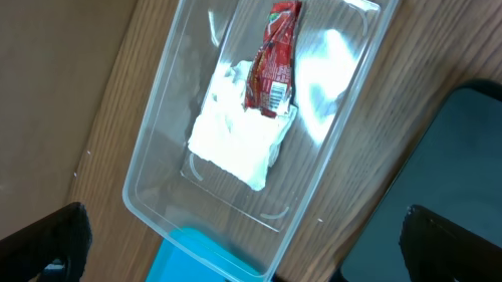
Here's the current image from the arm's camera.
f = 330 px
<question>Along the approach axis only, how far from the fingertips to the red wrapper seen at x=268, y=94? Give it in meters. Answer in JSON.</question>
<answer>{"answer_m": 0.256}</answer>
<question>How far laterally do the gripper fingers have to travel to be aligned with the white napkin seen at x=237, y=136? Give it in meters. Answer in JSON. Use signs: + is right.</question>
<answer>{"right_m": -0.010}</answer>
<question>Figure out whether the red wrapper lies left or right of the hand. Answer in JSON.</question>
<answer>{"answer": "right"}</answer>
<question>What distance along the pointing axis separates the jaws from the white napkin? Give it in meters. Answer in JSON.</question>
<answer>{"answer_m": 0.265}</answer>
